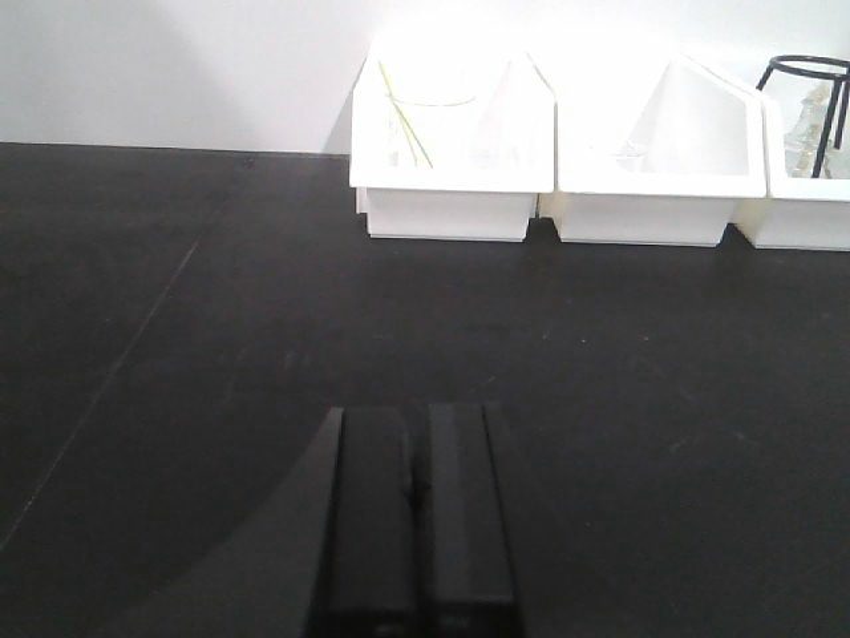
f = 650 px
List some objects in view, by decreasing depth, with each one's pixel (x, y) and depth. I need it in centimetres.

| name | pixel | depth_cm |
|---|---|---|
| white plastic bin | [695, 148] | 58.5 |
| white plastic bin | [457, 149] | 56.9 |
| clear plastic bottle | [801, 144] | 56.8 |
| white plastic bin | [797, 213] | 51.2 |

